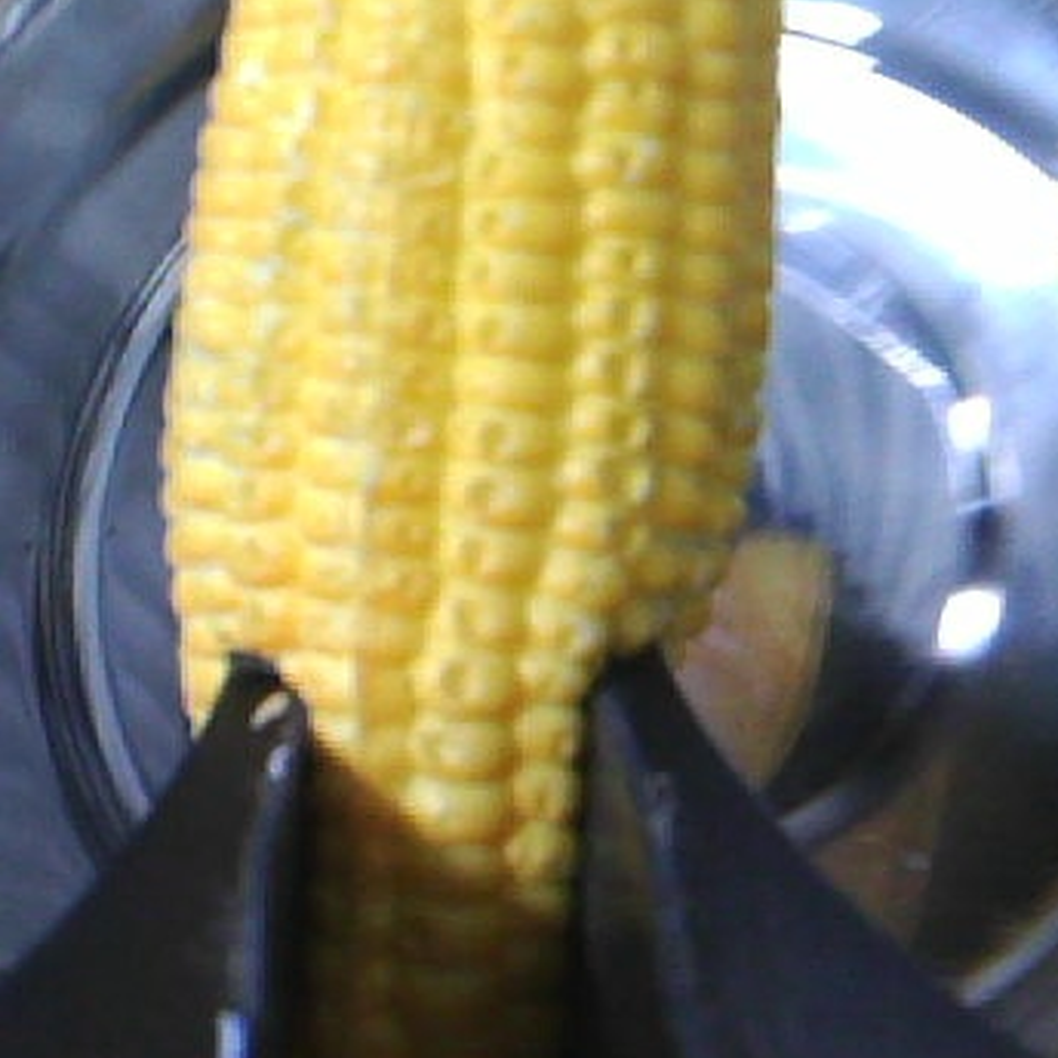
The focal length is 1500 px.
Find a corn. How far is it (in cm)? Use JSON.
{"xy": [462, 416], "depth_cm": 9.8}
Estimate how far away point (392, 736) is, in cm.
9.4
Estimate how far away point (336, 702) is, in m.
0.10
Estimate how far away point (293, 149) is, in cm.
10.4
